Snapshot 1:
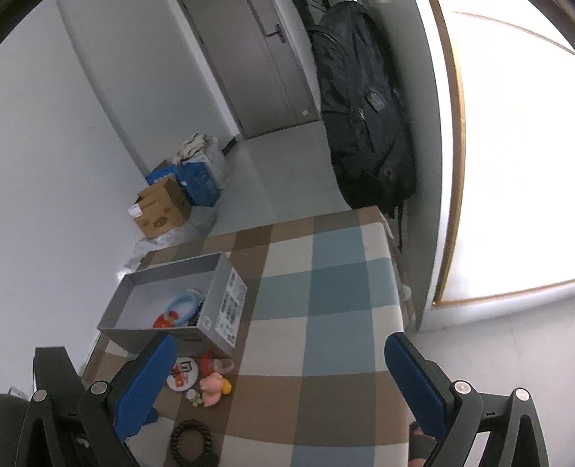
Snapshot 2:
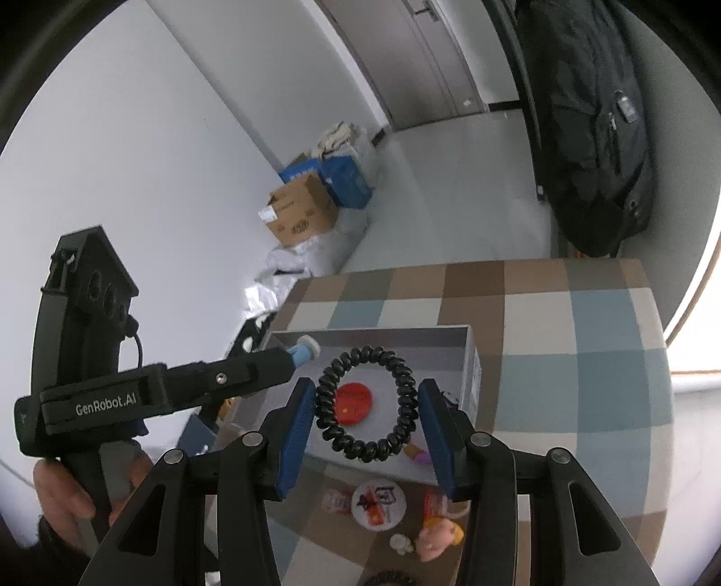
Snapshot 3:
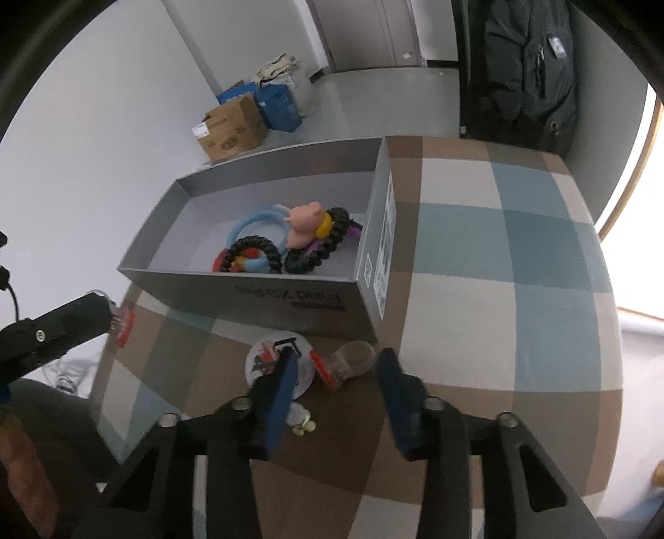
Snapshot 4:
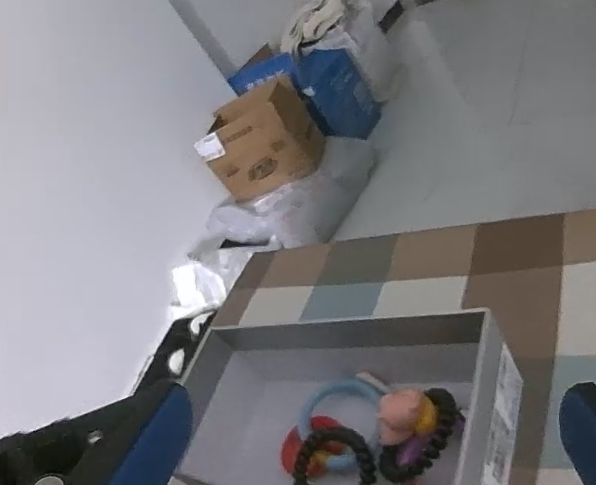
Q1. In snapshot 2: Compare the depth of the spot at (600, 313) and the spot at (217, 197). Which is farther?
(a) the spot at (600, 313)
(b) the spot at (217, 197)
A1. (b)

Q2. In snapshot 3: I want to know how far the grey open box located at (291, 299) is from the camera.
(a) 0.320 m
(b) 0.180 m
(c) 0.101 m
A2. (c)

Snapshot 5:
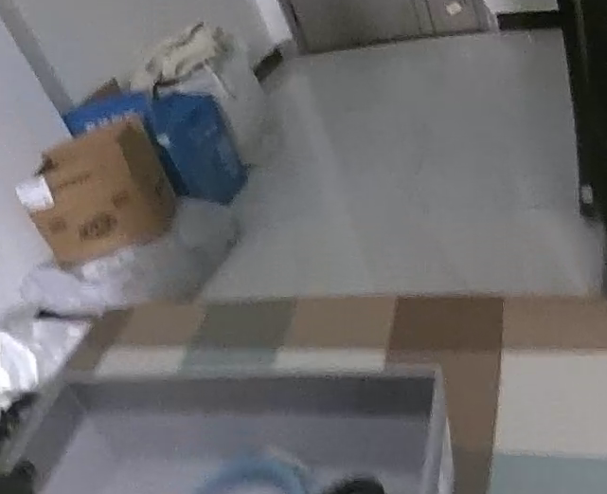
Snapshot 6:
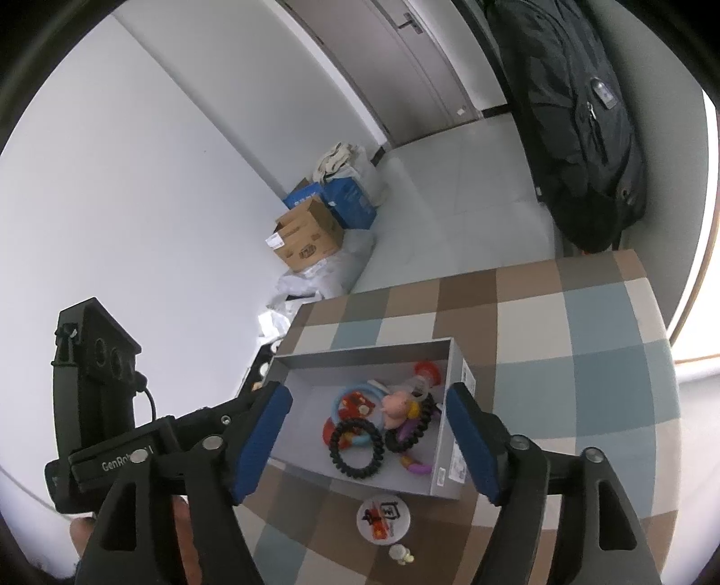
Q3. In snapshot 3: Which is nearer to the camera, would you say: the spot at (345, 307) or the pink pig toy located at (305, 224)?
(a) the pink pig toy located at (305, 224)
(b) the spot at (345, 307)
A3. (b)

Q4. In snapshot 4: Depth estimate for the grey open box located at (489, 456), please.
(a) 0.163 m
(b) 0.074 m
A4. (a)

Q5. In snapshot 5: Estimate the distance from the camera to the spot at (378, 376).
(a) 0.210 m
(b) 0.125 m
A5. (a)

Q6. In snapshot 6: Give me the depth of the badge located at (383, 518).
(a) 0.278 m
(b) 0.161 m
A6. (b)

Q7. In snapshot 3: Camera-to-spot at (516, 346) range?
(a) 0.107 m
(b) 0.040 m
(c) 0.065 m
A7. (a)

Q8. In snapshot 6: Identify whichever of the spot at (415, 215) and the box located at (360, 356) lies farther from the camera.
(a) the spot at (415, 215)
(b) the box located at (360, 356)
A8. (a)

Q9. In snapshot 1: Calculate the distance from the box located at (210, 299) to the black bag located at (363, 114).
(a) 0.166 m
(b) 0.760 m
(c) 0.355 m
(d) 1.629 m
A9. (c)

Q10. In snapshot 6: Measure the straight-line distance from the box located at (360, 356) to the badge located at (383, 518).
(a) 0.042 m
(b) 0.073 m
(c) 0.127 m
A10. (c)

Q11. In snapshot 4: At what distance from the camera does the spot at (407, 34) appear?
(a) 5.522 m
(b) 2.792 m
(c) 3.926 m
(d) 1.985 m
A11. (d)

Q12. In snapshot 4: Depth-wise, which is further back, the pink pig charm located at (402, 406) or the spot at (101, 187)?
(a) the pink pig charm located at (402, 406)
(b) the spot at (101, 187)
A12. (b)

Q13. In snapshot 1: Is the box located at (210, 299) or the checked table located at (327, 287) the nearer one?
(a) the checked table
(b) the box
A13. (b)

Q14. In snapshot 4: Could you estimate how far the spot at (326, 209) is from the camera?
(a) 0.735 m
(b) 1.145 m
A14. (b)

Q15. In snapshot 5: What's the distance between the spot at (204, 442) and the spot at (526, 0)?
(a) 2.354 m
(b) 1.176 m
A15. (a)

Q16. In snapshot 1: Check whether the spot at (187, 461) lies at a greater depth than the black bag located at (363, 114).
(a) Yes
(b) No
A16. (b)

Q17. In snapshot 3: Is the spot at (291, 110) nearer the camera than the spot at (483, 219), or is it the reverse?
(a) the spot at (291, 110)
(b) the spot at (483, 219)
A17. (b)

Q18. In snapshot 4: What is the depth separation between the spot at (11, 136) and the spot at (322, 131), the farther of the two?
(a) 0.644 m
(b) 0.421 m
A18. (b)

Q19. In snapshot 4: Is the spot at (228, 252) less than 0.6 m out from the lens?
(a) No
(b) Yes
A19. (a)

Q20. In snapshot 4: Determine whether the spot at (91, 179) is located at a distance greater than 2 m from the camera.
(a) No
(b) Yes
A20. (a)

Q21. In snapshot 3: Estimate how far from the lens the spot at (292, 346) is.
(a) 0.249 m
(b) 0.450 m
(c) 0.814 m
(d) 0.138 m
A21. (d)

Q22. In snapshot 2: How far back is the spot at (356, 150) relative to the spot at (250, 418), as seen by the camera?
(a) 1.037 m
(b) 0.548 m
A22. (a)

